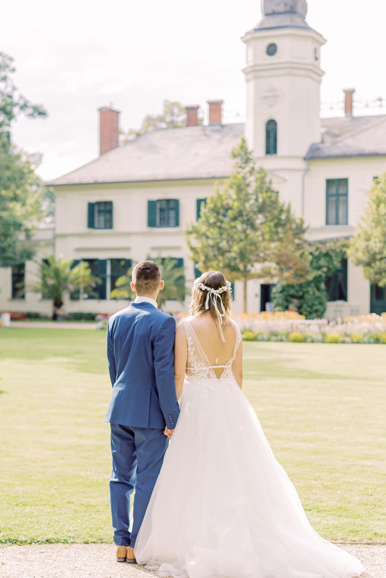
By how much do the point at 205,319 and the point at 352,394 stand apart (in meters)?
7.59

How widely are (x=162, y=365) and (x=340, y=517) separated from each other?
2144 mm

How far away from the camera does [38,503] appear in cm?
608

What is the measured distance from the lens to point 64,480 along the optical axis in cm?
683

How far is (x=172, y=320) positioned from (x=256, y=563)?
1.53 metres

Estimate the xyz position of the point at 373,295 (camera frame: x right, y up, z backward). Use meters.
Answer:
(7.84, -0.29, -32.33)

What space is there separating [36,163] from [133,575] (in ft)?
189

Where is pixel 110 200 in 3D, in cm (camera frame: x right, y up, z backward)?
(-411, 444, -3672)

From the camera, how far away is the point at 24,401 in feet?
36.7

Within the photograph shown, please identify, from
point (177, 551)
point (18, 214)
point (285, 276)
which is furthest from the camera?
point (18, 214)

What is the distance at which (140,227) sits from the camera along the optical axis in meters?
36.1

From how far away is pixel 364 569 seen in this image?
4562 mm

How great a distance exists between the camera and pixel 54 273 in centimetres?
3457

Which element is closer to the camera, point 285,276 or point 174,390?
point 174,390

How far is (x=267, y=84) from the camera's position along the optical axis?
3319 cm

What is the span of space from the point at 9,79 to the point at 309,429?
24.1 m

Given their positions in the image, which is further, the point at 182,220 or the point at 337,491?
the point at 182,220

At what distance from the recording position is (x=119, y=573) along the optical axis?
14.8ft

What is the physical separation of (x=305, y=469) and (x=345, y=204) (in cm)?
2706

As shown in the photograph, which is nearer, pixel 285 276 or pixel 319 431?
pixel 319 431

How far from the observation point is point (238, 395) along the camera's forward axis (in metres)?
4.87

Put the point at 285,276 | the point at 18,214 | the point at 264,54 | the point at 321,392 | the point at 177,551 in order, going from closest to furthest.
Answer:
1. the point at 177,551
2. the point at 321,392
3. the point at 285,276
4. the point at 264,54
5. the point at 18,214

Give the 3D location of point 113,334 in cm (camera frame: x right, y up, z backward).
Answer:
(-53, -30, -493)
